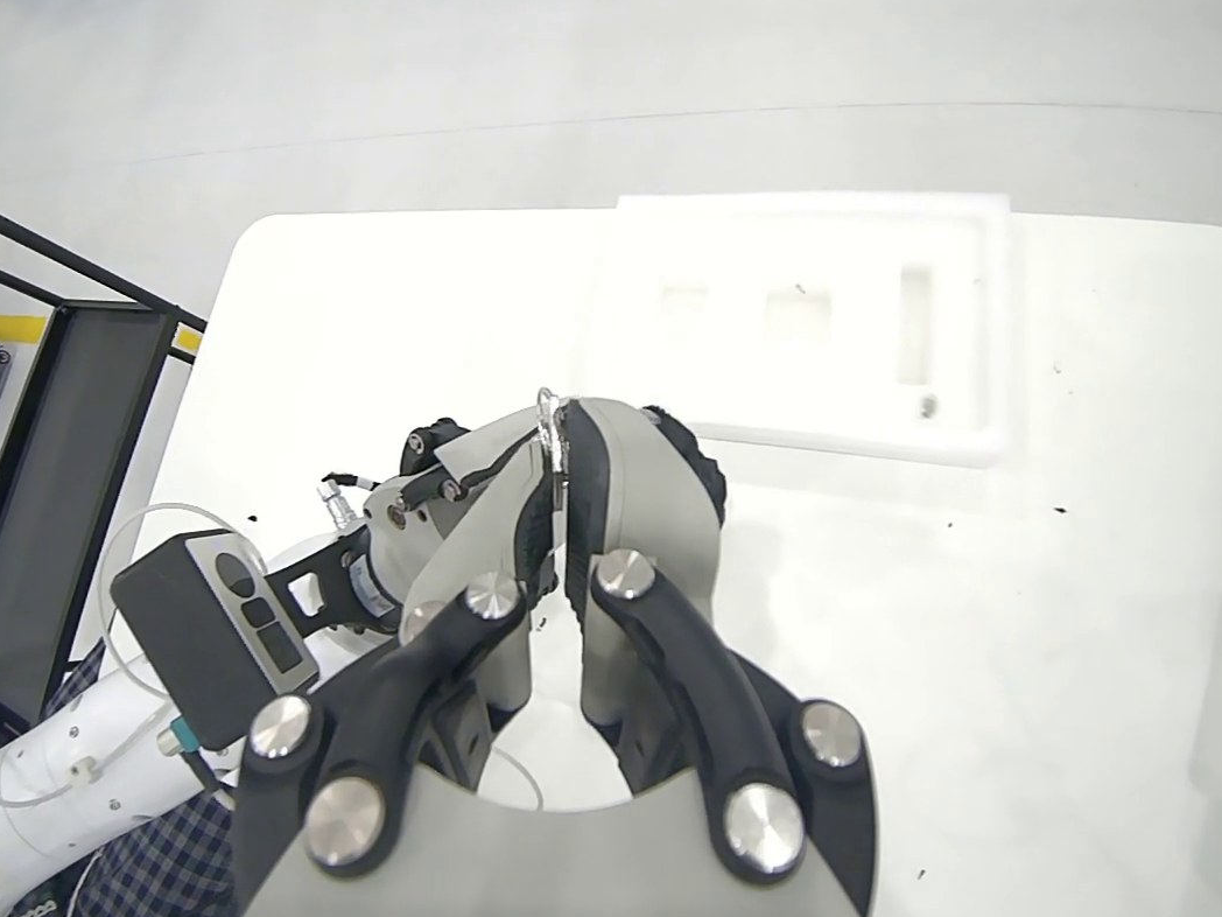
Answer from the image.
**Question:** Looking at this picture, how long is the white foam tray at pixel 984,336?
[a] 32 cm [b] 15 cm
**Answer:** a

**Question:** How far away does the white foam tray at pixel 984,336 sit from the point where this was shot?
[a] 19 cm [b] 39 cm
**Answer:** b

